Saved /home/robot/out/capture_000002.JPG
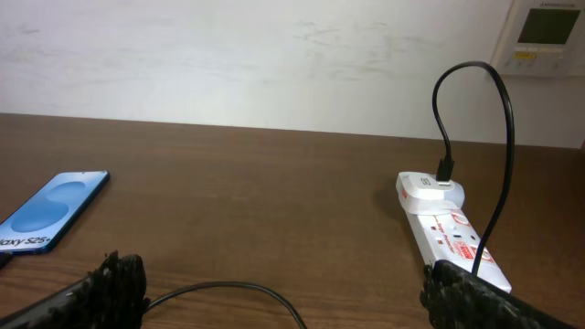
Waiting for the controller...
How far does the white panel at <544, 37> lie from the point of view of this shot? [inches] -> 19.8 in
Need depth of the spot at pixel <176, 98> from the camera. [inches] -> 24.1 in
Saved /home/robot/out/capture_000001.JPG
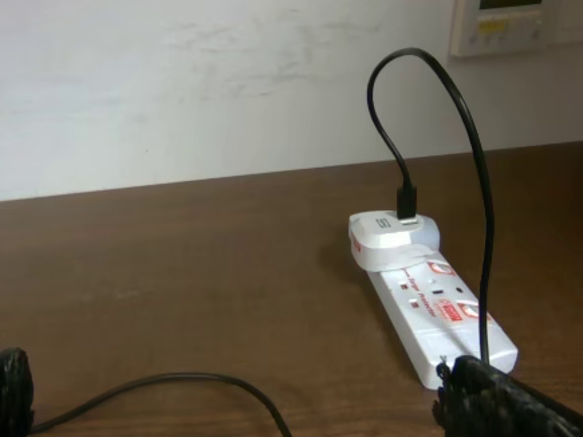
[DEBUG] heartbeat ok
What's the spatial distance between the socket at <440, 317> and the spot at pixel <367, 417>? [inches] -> 3.6 in
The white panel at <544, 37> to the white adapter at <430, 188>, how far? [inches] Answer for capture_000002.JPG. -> 15.6 in
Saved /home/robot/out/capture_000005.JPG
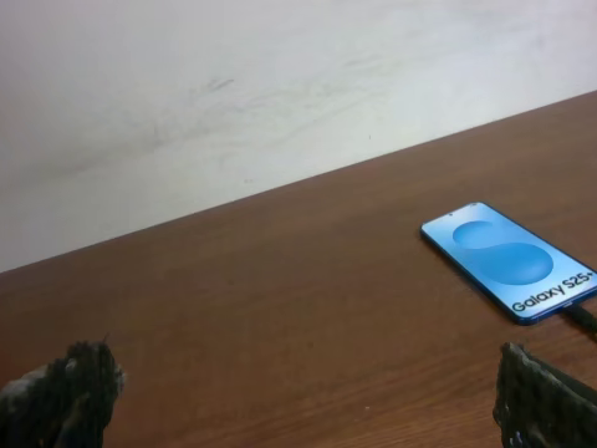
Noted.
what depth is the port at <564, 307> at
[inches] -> 11.2 in
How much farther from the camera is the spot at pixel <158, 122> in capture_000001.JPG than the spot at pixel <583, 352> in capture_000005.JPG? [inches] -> 12.3 in
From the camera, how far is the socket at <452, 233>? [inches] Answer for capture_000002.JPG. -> 12.9 in
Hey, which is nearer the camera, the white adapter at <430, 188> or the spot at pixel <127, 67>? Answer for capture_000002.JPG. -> The white adapter at <430, 188>
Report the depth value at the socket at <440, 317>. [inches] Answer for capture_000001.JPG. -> 12.9 in
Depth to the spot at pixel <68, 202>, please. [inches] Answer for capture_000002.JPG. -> 14.8 in
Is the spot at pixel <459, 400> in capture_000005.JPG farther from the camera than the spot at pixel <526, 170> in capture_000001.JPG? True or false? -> False
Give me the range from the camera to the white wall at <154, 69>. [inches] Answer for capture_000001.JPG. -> 21.1 in
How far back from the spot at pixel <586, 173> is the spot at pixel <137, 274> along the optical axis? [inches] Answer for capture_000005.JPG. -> 4.3 in
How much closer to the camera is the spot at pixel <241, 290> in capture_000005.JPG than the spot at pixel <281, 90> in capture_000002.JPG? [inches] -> 6.2 in
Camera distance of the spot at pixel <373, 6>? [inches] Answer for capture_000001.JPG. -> 21.7 in
